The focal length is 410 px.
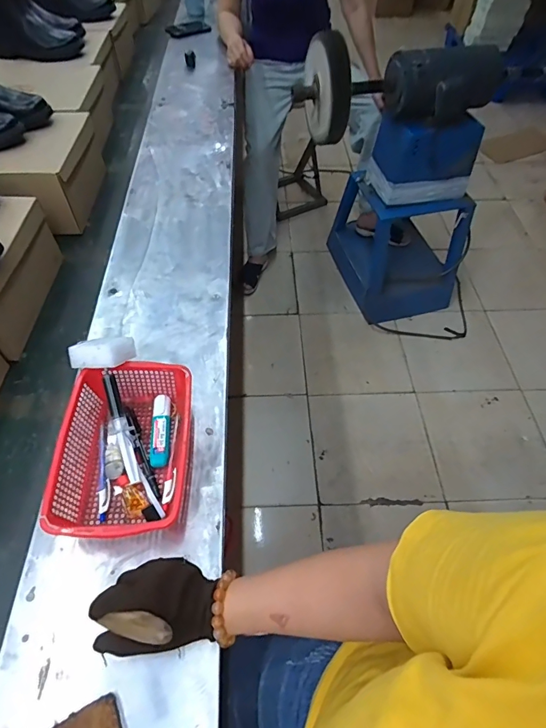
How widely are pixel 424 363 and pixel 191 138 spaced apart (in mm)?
1159

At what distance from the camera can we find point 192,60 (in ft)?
4.227

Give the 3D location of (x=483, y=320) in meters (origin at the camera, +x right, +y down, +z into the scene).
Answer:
(0.891, -0.184, 1.748)

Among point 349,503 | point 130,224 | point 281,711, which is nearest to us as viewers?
point 281,711

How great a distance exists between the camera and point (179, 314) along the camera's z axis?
716 millimetres

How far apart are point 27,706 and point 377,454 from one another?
1142 mm

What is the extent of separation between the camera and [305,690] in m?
0.459

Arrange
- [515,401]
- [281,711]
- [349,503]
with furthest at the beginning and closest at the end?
[515,401]
[349,503]
[281,711]

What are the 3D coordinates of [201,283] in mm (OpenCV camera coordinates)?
(-132, -148, 760)

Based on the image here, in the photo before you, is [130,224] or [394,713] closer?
[394,713]

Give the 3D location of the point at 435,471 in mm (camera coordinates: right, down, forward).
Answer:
(536, 354, 1359)

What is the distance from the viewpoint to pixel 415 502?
1.299m

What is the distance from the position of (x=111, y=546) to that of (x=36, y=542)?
8.9 cm

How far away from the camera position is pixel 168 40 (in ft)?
4.642

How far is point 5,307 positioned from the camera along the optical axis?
633 millimetres

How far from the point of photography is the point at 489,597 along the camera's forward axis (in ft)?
0.680

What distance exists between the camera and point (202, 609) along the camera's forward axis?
41.4 cm

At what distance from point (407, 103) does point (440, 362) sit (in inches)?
36.23

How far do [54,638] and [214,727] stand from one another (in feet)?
0.628

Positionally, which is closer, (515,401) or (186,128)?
(186,128)

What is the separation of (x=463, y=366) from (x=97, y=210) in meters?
1.404

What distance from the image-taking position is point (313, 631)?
1.254 ft
